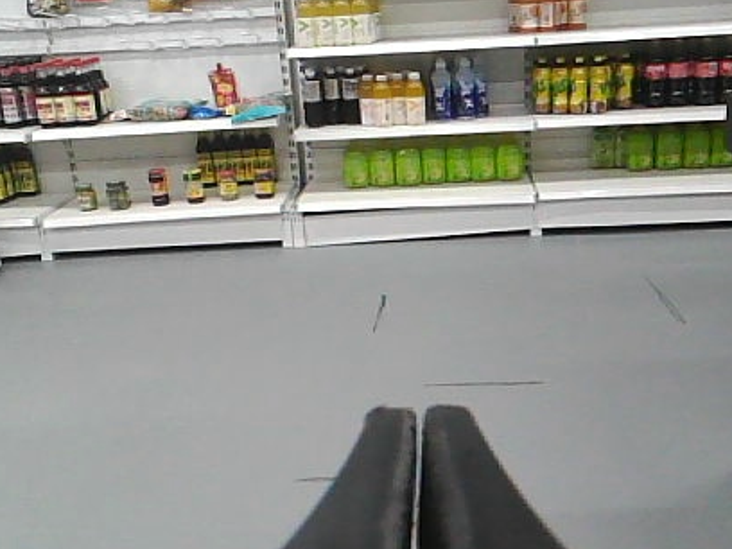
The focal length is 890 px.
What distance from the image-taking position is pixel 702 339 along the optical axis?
7.593 ft

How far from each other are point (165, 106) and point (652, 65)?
1.789m

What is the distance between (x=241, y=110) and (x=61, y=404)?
1.450 metres

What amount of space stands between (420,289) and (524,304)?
1.147 ft

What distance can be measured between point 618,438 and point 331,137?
5.651 feet

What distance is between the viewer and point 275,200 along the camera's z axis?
337.2 centimetres

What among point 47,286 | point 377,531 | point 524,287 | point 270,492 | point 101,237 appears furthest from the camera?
point 101,237

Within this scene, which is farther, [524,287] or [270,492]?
[524,287]

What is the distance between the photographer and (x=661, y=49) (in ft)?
10.670

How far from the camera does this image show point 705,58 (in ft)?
10.352

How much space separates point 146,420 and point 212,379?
229mm

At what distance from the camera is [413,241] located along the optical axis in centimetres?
327.9

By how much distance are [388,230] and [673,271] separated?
1.032 meters

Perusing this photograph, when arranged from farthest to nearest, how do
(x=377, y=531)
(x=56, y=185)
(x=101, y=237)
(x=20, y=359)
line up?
(x=56, y=185) > (x=101, y=237) > (x=20, y=359) > (x=377, y=531)

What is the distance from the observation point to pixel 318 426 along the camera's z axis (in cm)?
204.7

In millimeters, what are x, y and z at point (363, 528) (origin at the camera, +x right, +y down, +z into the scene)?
(0, 24, 86)

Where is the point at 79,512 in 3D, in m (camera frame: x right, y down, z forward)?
(-0.560, 0.467, 1.810)

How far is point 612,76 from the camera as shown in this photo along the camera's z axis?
126.07 inches

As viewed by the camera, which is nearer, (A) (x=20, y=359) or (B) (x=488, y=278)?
(A) (x=20, y=359)

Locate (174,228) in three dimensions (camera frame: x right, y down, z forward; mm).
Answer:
(-704, -170, 3327)

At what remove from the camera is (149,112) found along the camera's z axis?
10.878ft

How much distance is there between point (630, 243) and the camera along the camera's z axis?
3.092m

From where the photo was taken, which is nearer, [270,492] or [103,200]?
[270,492]
